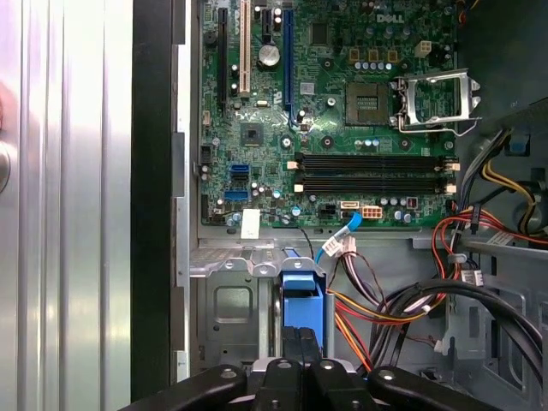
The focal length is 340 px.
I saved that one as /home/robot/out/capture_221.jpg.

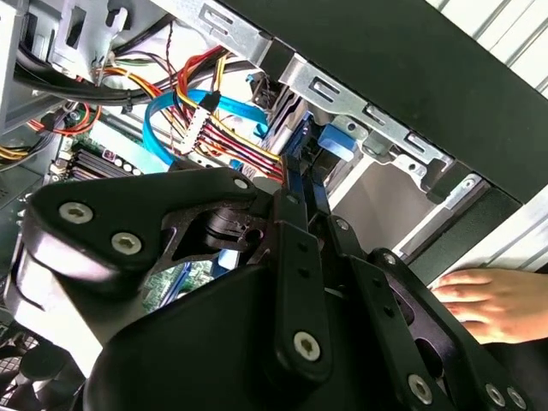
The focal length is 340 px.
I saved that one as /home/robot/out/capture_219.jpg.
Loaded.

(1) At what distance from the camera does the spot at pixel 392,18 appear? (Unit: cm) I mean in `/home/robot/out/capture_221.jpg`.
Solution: 32.3 centimetres
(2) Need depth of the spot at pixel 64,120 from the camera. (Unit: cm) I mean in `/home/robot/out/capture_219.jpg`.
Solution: 28.9 centimetres
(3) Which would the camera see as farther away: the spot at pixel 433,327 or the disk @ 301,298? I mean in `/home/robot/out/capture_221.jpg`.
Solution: the spot at pixel 433,327
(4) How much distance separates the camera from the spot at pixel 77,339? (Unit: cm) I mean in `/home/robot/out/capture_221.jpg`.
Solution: 32.9 centimetres
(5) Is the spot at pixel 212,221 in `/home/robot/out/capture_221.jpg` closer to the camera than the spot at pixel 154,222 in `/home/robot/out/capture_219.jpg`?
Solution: no
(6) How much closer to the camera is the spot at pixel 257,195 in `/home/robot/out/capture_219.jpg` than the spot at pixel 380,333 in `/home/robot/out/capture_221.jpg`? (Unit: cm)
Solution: 15.9 centimetres
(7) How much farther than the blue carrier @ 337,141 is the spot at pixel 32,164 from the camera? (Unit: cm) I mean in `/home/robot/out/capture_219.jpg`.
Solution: 18.3 centimetres
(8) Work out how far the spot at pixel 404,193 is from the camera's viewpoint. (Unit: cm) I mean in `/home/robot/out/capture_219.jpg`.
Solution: 21.4 centimetres
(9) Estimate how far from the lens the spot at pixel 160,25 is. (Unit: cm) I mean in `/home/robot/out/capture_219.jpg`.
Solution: 26.5 centimetres
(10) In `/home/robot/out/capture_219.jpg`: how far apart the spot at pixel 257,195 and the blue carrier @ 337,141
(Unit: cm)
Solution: 5.0 centimetres
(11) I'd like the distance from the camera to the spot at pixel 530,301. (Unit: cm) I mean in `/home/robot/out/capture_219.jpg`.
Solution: 37.7 centimetres
